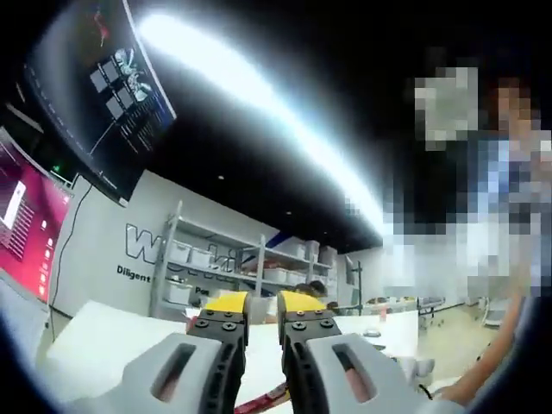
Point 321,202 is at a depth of three hundred twenty-two centimetres.
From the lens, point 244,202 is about three hundred thirty-two centimetres away.
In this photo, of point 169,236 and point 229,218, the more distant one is point 229,218.
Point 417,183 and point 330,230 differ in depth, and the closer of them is point 417,183.
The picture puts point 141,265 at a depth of two hundred four centimetres.
